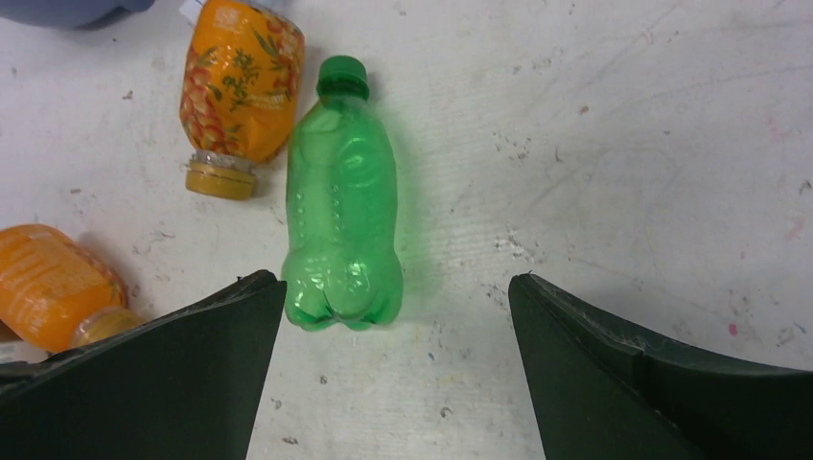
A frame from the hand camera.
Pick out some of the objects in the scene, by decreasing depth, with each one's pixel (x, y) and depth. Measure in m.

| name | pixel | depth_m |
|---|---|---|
| orange juice bottle | [56, 295] | 0.268 |
| orange juice bottle | [239, 99] | 0.243 |
| green plastic bottle | [342, 264] | 0.189 |

